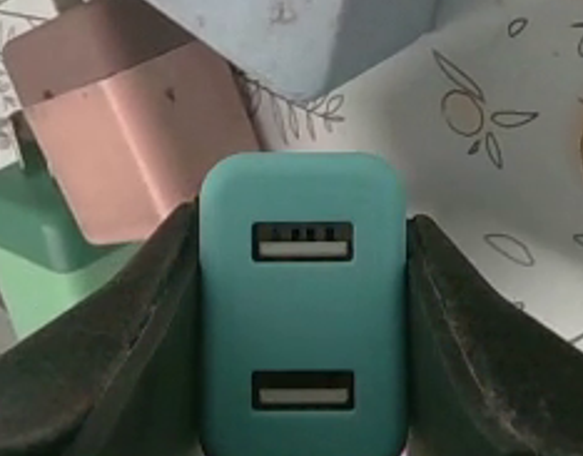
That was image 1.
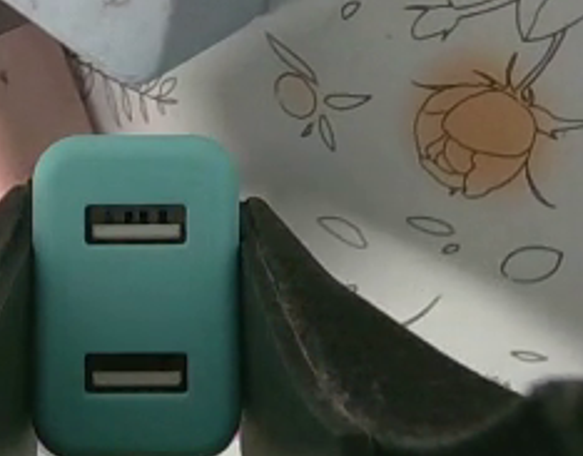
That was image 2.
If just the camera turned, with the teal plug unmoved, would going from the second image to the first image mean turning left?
Yes.
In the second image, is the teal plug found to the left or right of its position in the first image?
Left.
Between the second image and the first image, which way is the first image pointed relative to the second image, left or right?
Left.
